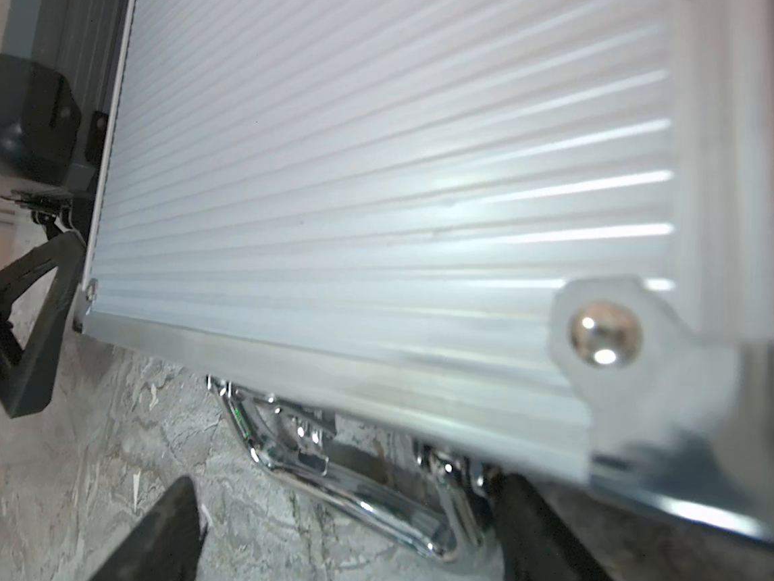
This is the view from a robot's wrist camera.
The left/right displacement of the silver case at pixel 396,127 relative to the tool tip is 0.007 m right.
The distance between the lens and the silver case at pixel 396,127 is 0.080 m.
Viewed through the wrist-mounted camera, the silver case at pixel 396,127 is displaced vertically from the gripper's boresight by 0.070 m up.
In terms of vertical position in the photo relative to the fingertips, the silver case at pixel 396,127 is further up.
